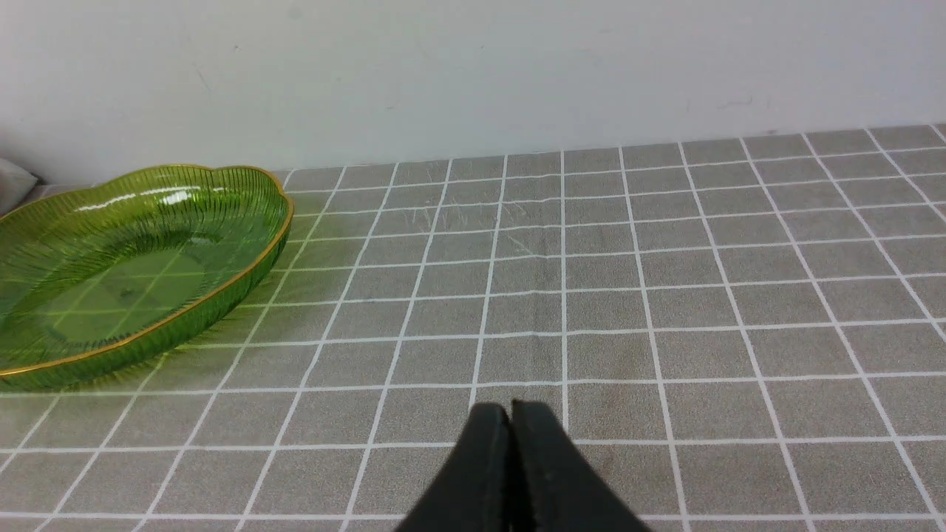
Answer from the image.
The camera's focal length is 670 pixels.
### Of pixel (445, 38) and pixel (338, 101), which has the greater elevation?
pixel (445, 38)

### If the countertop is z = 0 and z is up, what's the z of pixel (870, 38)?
about 74 millimeters

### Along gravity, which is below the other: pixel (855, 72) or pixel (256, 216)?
pixel (256, 216)

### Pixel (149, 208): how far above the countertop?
about 23 millimeters

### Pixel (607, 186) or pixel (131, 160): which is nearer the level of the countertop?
pixel (607, 186)

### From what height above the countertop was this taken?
about 243 millimeters

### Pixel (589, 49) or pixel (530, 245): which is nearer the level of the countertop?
pixel (530, 245)

